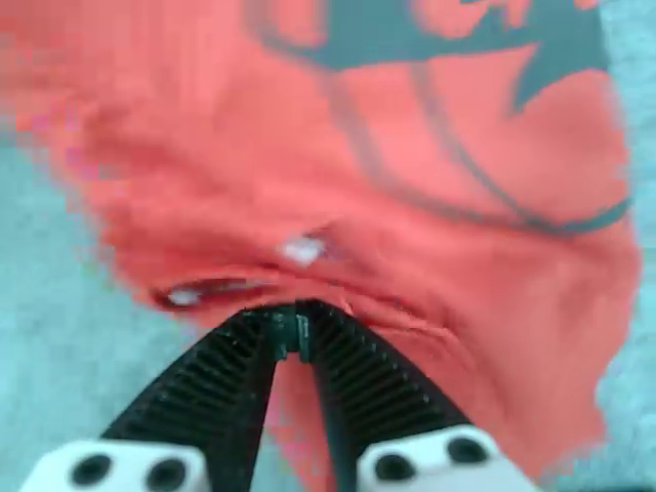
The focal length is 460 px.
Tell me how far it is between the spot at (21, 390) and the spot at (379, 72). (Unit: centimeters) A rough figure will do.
16

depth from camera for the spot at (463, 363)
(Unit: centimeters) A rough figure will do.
15

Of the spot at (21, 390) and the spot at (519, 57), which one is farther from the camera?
spot at (21, 390)

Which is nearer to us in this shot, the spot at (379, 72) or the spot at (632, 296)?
spot at (379, 72)

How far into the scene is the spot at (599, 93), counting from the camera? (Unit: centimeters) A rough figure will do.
12

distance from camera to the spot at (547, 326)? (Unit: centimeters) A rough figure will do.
15

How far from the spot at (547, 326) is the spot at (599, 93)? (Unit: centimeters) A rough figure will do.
7

